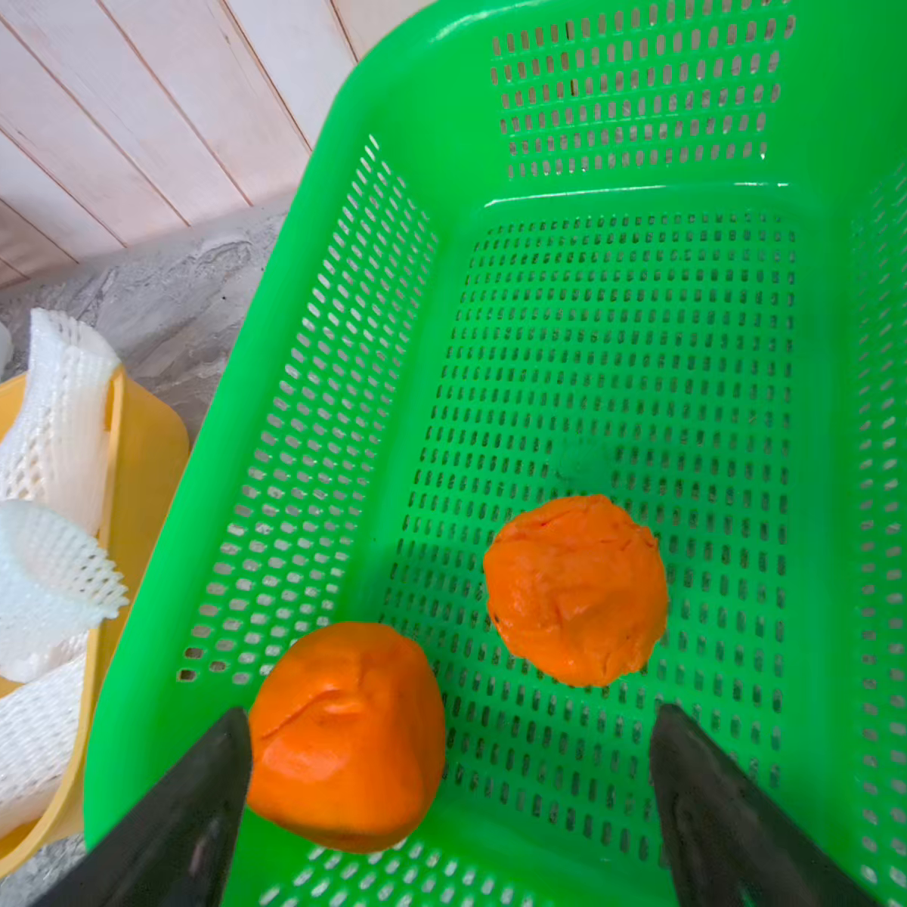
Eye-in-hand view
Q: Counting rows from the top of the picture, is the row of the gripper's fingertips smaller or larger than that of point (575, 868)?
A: smaller
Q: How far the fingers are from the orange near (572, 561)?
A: 0.090 meters
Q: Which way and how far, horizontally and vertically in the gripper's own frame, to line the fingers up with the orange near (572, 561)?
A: 0.039 meters right; 0.023 meters down
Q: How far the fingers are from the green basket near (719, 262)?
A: 0.244 meters
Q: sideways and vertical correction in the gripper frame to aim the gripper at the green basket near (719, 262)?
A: 0.129 meters right; 0.052 meters up
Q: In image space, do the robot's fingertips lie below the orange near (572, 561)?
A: yes
